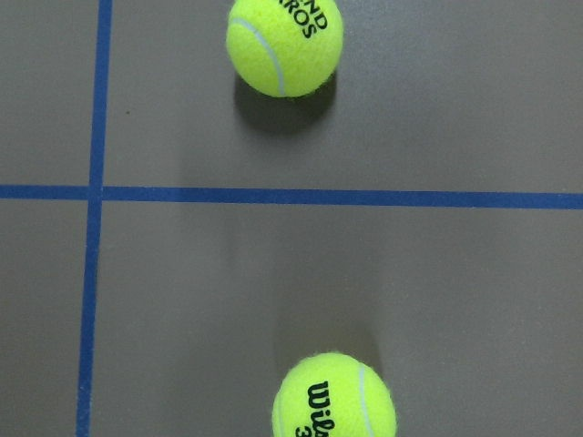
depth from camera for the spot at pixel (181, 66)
Close to 0.29 meters.
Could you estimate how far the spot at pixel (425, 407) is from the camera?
The depth is 0.27 meters.
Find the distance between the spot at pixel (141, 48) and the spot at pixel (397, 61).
They're about 0.18 meters apart.
